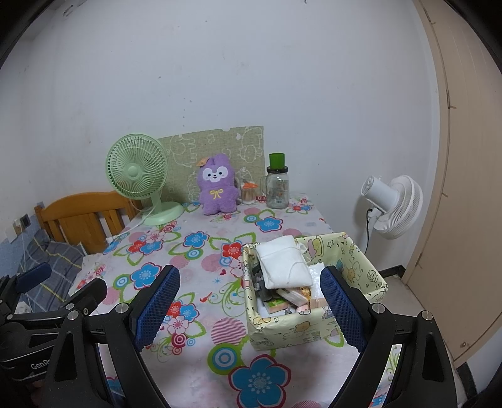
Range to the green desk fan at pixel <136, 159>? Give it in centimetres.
Estimated at 48.7 cm.
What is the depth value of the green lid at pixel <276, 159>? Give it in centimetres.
About 60.1 cm from the camera.
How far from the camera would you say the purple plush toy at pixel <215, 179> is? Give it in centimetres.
Close to 65.1 cm.
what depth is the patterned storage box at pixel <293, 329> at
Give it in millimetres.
195 mm, roughly.
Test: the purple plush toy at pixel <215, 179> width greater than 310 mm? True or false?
false
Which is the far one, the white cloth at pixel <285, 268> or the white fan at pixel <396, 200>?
It would be the white fan.
